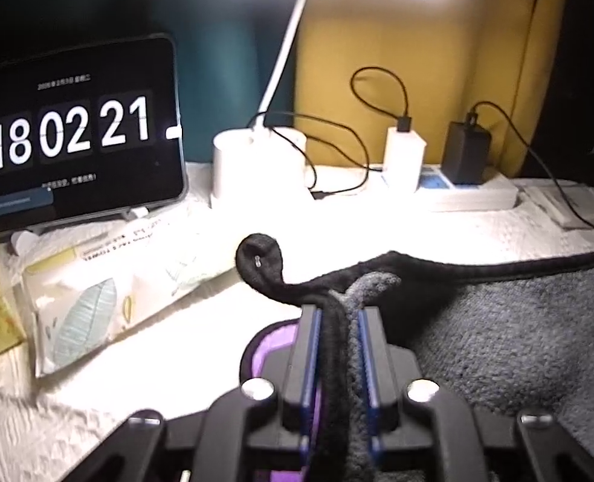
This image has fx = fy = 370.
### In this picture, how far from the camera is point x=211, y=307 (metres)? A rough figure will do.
I'd estimate 0.27 m.

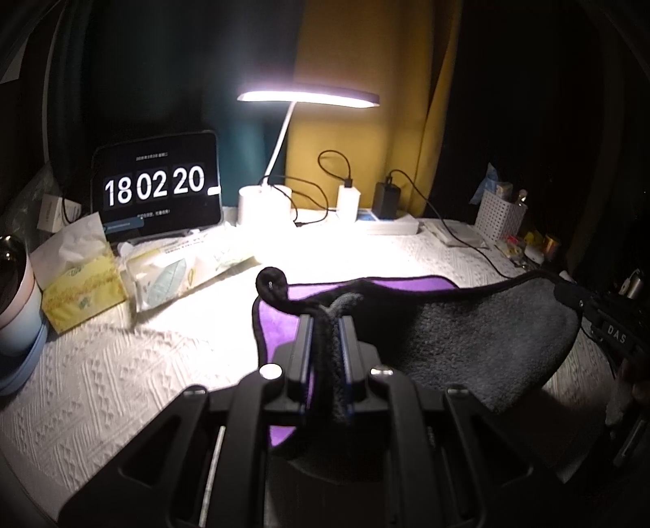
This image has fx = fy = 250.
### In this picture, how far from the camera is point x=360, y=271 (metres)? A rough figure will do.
I'd estimate 0.36 m.

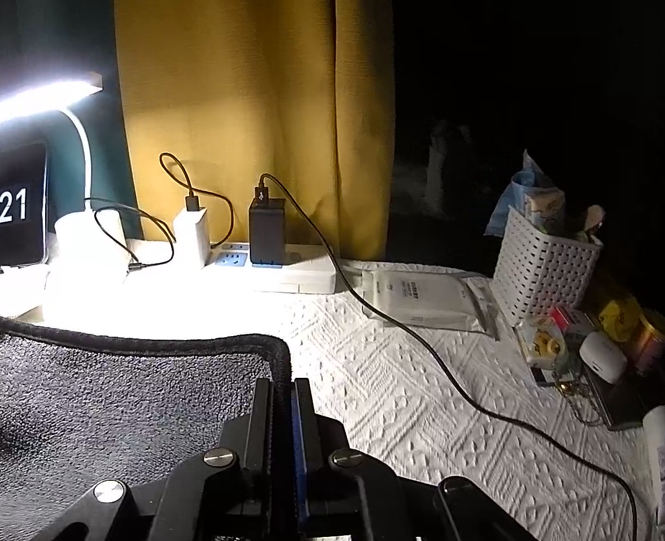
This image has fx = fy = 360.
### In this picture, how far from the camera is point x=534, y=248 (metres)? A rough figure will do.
I'd estimate 0.33 m.

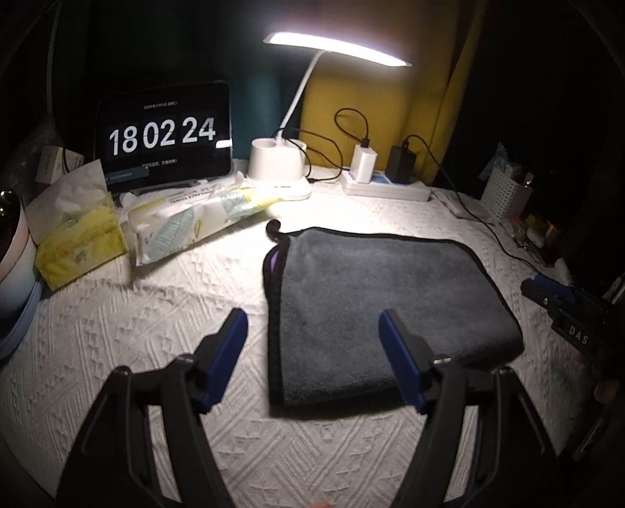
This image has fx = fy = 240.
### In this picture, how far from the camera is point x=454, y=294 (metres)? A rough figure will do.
I'd estimate 0.25 m.

